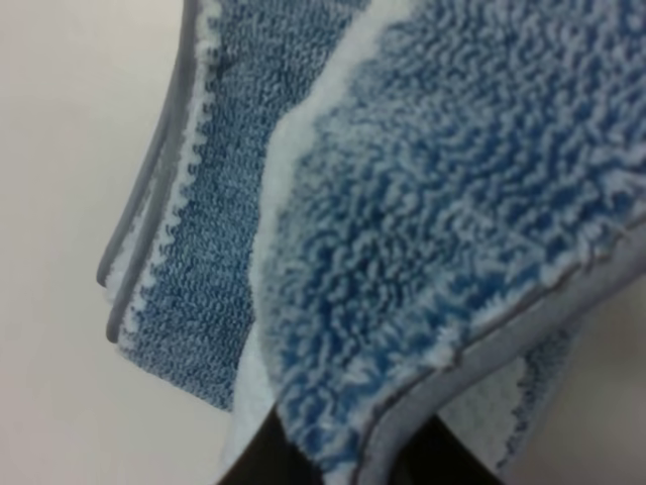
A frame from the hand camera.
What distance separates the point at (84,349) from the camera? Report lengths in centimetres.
26.3 cm

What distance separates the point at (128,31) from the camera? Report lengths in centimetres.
24.1 cm

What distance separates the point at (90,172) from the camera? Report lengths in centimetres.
25.2 cm

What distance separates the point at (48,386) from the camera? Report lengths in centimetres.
26.7 cm

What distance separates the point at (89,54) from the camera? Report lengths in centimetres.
24.5 cm

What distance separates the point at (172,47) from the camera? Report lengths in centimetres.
24.0 cm

